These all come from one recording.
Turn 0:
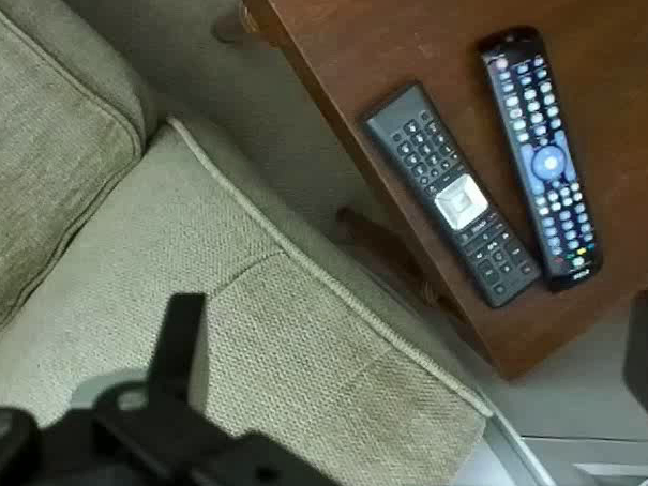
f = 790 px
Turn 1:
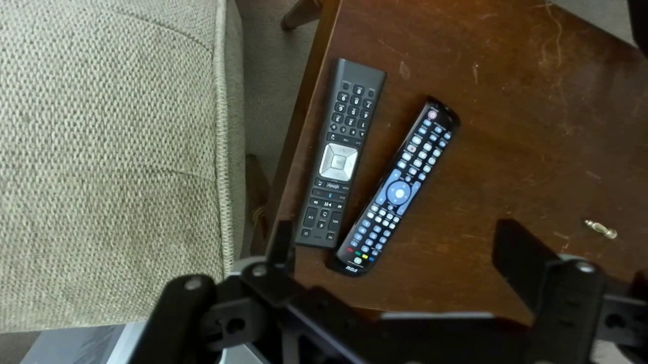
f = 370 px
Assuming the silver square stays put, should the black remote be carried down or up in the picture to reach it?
Up.
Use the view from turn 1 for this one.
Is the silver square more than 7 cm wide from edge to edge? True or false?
False.
